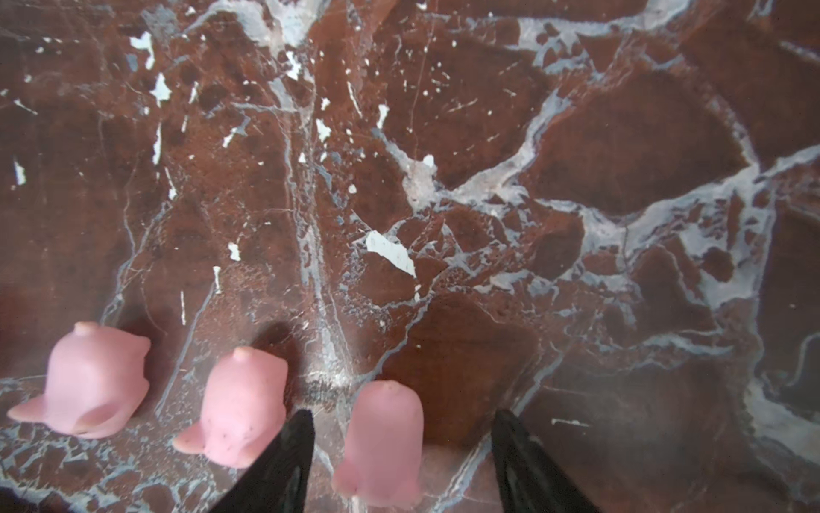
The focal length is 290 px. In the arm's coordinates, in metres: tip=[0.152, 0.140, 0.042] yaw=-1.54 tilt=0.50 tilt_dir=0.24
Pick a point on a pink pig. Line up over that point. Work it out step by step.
Pink pig: pixel (89, 401)
Going straight down, the gripper lands at: (404, 378)
Gap right in the picture: about -0.125 m
Gap up in the picture: about -0.003 m
Picture right, in the arm's axes = (cos(yaw), sin(yaw)) = (cos(-1.54), sin(-1.54)) = (0.031, -1.000)
Picture up, in the arm's axes = (-sin(yaw), cos(yaw)) = (1.000, 0.031)
Move = gap right * picture right + gap up * picture up = -0.125 * (0.031, -1.000) + (-0.003) * (1.000, 0.031) = (-0.007, 0.125) m
Target = tip + move = (0.152, 0.140) + (-0.007, 0.125) = (0.145, 0.265) m
Distance to move = sqrt((-0.007)^2 + 0.125^2) = 0.125 m
Lined up before moving (within 0.02 m)? 0.125 >= 0.02, so no
